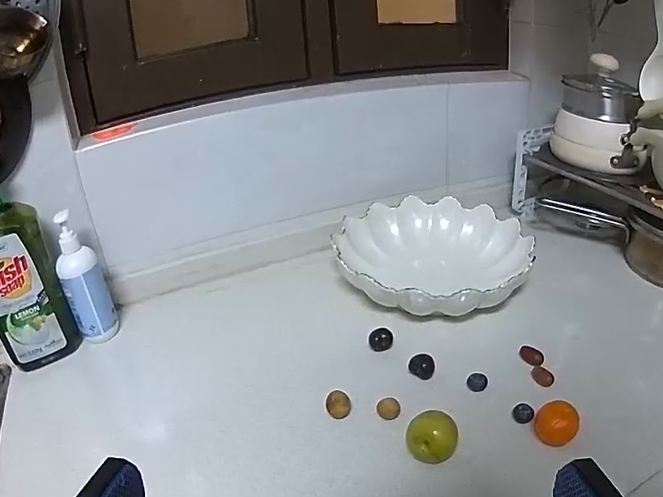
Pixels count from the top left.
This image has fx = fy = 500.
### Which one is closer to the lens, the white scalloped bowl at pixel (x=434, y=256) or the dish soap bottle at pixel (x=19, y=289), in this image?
That would be the dish soap bottle.

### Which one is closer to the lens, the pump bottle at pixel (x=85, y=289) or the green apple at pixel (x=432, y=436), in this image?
That would be the green apple.

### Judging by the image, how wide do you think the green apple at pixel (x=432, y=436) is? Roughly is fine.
I'd put it at 5 centimeters.

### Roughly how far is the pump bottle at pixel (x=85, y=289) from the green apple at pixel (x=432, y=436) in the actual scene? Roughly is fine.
They're about 47 centimeters apart.

